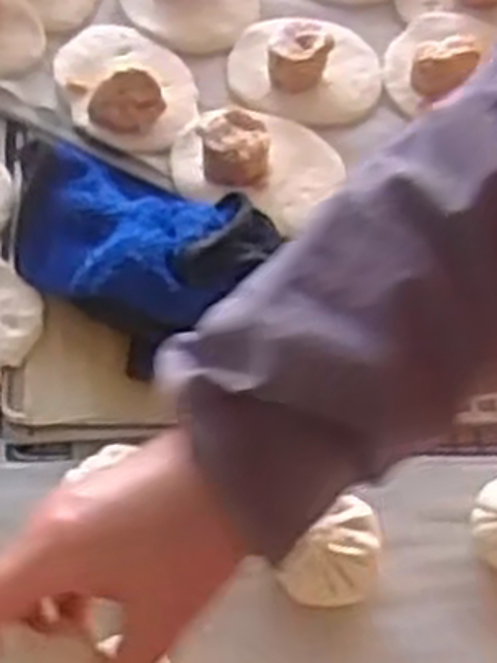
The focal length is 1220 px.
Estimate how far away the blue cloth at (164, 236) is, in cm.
66.4
